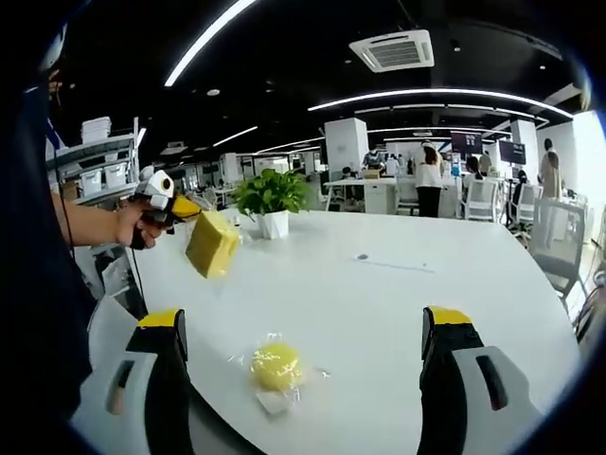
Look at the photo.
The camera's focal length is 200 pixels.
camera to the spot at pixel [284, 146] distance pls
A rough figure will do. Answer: 5.7m
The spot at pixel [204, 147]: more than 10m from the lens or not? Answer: no
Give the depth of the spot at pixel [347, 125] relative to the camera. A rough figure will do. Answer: 5.4m
